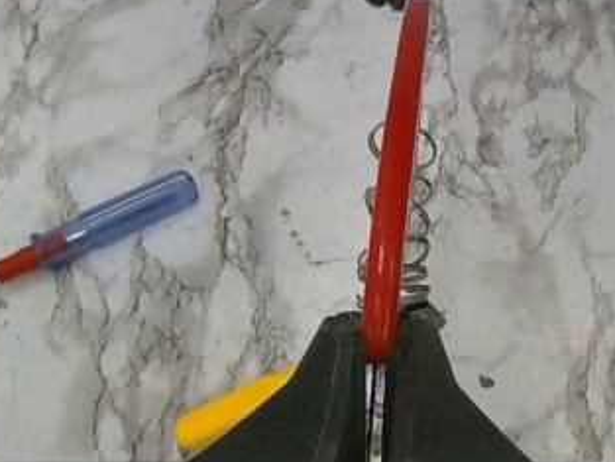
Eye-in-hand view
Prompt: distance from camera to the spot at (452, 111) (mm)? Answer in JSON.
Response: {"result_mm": 515}

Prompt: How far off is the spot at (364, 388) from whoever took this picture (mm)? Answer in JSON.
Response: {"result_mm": 112}

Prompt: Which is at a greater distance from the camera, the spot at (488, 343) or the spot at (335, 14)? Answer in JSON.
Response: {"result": "spot at (335, 14)"}

